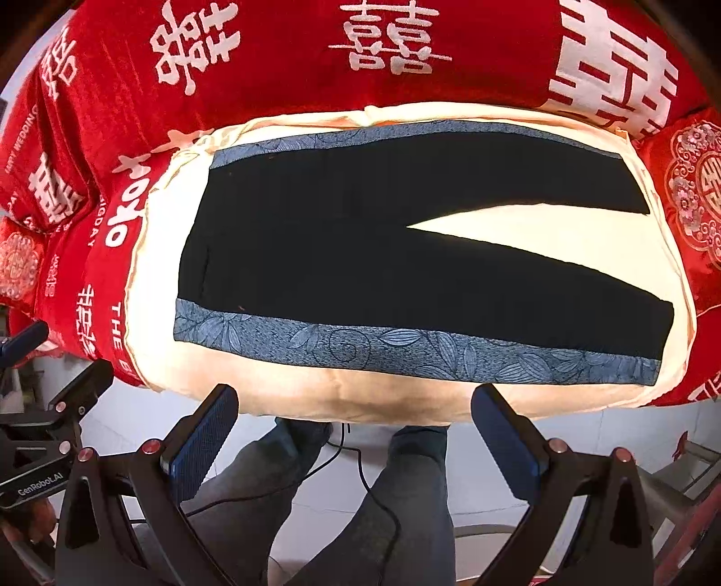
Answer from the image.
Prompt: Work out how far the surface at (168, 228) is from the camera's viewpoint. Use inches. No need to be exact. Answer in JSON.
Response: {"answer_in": 16}

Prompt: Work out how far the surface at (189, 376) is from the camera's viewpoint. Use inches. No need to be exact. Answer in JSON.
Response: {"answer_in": 16}

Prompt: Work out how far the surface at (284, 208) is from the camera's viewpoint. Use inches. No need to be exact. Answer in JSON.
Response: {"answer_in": 14}

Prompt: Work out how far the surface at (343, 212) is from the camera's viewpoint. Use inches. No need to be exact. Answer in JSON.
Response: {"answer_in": 14}

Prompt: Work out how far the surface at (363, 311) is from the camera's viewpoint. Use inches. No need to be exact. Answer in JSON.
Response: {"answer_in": 13}

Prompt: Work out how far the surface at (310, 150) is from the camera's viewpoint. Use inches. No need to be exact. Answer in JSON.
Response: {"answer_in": 15}

